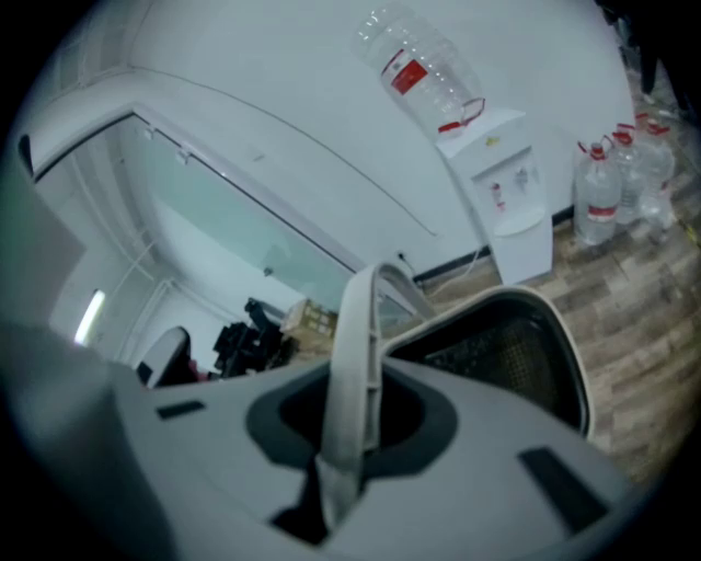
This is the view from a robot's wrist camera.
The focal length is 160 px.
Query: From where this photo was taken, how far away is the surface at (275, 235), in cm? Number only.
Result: 85.7
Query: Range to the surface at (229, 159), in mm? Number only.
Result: 603
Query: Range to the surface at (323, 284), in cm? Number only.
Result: 122.9
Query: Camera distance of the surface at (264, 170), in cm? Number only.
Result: 73.5
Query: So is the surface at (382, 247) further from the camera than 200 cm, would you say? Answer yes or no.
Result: no
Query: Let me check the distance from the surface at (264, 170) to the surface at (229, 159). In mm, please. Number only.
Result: 192
